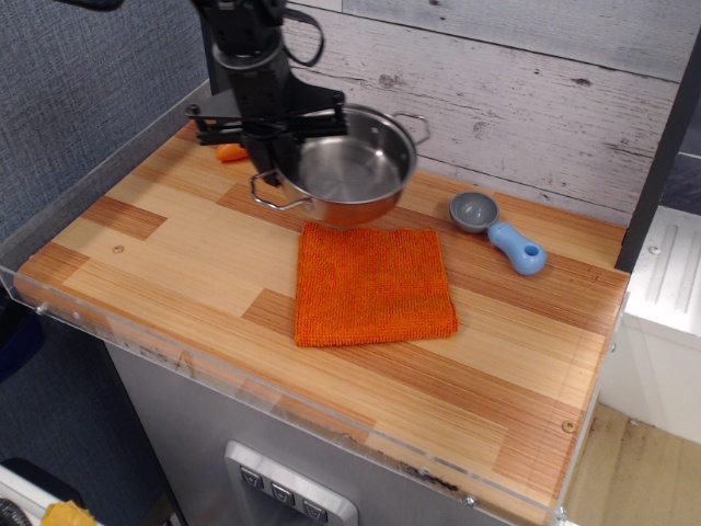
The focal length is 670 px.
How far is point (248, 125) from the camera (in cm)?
43.4
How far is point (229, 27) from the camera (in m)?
0.366
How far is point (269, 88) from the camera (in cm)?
40.0
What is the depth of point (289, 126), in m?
0.430
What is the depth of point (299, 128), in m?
0.436
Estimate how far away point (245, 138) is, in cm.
43.2
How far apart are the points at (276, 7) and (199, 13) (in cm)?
4.3
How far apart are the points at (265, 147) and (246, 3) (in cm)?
11.2
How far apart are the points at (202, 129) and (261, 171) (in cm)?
4.8
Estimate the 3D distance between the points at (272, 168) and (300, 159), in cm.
2.6
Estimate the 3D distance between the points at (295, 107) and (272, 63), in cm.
4.1
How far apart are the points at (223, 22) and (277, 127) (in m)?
0.087
